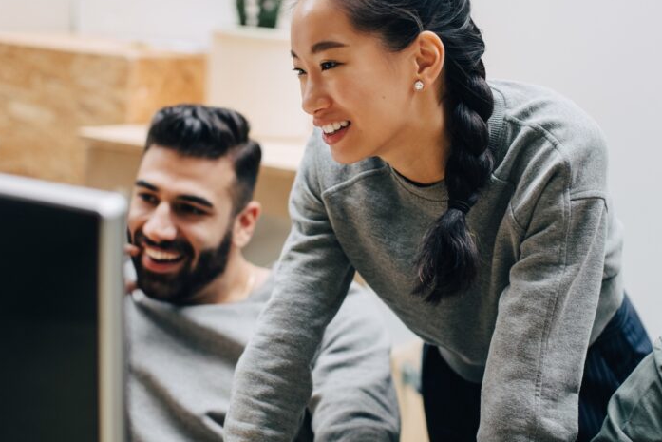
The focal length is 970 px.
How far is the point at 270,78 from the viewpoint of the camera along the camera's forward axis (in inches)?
91.4

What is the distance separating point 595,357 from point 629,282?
94 cm

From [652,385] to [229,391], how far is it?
64cm

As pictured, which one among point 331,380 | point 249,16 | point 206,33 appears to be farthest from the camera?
point 206,33

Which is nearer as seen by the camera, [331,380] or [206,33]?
[331,380]

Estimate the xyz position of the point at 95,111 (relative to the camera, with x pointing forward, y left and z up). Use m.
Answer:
(2.55, 0.62, 0.29)

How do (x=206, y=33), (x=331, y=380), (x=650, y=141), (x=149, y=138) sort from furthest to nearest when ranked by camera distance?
(x=206, y=33) > (x=650, y=141) > (x=149, y=138) > (x=331, y=380)

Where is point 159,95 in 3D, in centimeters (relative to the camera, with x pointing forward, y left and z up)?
(260, 46, 34)

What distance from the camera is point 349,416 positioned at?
1.34 m

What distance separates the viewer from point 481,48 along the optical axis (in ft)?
3.66

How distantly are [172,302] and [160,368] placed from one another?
0.14m

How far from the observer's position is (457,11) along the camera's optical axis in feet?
3.57

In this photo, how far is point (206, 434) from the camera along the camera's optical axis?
1425mm

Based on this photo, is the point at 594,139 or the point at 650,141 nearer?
the point at 594,139

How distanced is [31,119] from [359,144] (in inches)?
71.9

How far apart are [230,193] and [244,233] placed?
0.08 m

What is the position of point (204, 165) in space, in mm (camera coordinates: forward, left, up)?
(1647, 215, 94)

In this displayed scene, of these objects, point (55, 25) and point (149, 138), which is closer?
point (149, 138)

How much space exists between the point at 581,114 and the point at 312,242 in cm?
36

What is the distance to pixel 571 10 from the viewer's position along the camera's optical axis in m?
2.22

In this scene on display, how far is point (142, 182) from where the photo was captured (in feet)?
5.40

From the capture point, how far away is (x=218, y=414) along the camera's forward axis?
1440mm

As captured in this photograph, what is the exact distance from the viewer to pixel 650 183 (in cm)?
215
